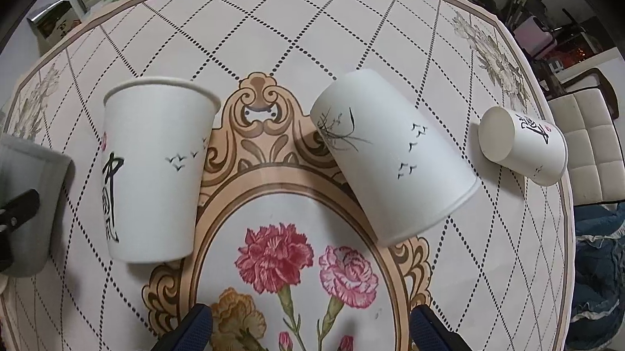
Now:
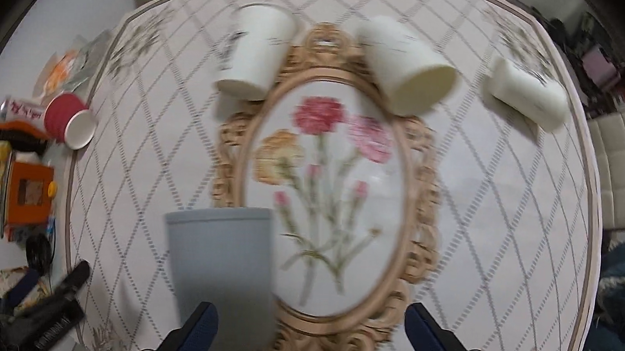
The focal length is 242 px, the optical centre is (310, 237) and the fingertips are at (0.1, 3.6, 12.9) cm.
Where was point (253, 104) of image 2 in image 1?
[175, 261]
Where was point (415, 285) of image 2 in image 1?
out of view
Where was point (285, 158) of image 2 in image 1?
[243, 330]
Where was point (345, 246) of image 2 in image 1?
out of view
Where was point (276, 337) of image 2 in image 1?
out of view
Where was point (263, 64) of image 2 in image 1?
[174, 218]
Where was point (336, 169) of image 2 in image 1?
[316, 332]
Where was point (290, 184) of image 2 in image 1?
out of view
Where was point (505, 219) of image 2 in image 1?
[495, 302]
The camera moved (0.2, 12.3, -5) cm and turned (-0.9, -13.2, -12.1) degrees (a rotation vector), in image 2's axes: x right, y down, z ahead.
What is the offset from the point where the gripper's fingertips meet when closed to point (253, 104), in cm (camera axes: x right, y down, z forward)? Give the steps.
Same point in image 1: (175, 261)
Lens distortion: too large to triangulate
Depth by eye ≈ 20.9 cm
Right of the camera ≈ -5.7 cm
Down from the camera ≈ -13.2 cm
From the fingertips = (right, down, depth) − fingertips = (-5.7, -13.2, 20.9) − (0.1, 3.6, 12.9) = (-5.8, -16.8, 8.0) cm
Between the fingers? no
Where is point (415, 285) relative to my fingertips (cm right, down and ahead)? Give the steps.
Same point in image 1: out of view, so can't triangulate
Depth by eye ≈ 20.1 cm
Right of the camera ≈ 9.4 cm
Down from the camera ≈ 4.4 cm
From the fingertips = (right, down, depth) − fingertips = (9.4, 4.4, 20.1) − (0.1, 3.6, 12.9) = (9.3, 0.8, 7.2) cm
Between the fingers? no
